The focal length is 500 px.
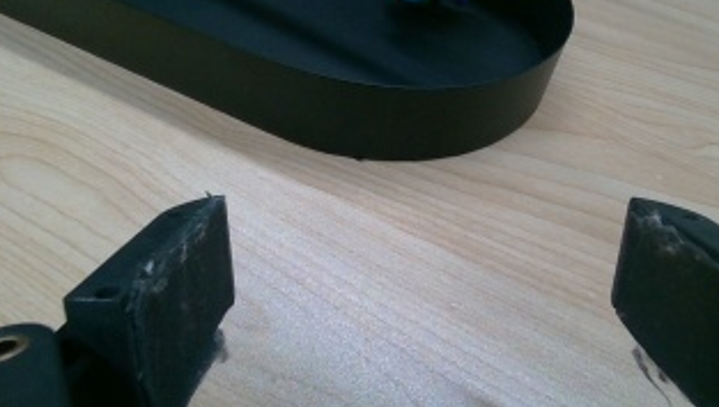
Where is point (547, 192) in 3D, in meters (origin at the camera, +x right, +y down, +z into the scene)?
(0.065, -0.004, 0.168)

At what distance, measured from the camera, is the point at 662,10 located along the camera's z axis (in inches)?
10.88

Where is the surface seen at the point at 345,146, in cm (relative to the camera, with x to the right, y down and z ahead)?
(-0.4, -1.9, 16.8)

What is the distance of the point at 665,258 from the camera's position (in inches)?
3.20

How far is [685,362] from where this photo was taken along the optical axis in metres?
0.077

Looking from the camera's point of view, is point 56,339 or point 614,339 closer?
point 56,339

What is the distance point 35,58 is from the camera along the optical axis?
19.5 centimetres

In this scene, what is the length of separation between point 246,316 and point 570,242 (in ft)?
0.327

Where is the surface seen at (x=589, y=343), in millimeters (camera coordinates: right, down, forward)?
(62, 38, 130)

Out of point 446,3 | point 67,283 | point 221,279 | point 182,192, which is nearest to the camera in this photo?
point 221,279

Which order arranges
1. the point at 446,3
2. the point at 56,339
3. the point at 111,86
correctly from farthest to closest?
the point at 446,3 > the point at 111,86 > the point at 56,339

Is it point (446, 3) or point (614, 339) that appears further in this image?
point (446, 3)

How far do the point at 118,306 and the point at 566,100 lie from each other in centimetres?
19.2

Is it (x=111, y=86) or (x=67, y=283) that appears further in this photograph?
(x=111, y=86)

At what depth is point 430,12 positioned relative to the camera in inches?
9.47

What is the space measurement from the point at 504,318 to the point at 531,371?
0.051ft

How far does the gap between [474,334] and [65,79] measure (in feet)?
0.559

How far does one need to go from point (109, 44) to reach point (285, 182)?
3.64 inches

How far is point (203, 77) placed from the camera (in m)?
0.172

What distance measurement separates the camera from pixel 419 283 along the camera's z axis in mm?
139

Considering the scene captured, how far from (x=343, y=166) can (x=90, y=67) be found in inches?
4.24

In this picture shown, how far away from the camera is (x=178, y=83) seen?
0.183 metres

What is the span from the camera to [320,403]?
0.115m
